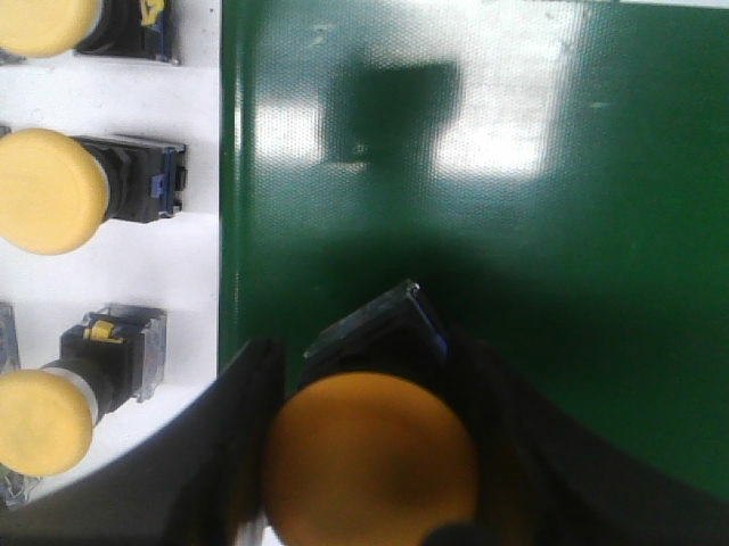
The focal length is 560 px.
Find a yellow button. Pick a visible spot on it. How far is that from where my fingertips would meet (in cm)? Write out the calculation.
Where the fingertips would meet: at (363, 409), depth ≈ 11.6 cm
Yellow button: at (54, 192), depth ≈ 16.7 cm
Forward = object depth − fingertip depth = 16.7 − 11.6 = 5.1 cm
Right of the fingertips ≈ -9.1 cm
Down from the fingertips ≈ -5.0 cm
Straight-line distance = √(forward² + right² + down²) = √(5.1² + (-9.1)² + (-5.0)²) = 11.6 cm
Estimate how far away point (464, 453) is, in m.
0.09
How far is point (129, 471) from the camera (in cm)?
6.6
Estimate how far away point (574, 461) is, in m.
0.07
